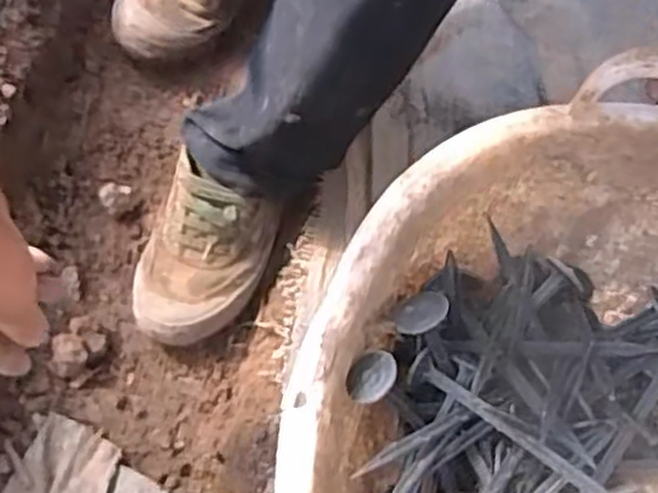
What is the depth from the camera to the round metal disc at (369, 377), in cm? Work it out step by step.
Edges: (372, 350), (372, 404)
True span parallel to the image plane ≈ 3.0 cm
Span in pixels = 404 - 350 = 54 px
Focal length ≈ 780 px
Depth = focal length × true span / span in pixels = 780 × 3.0 / 54 = 43.3 cm
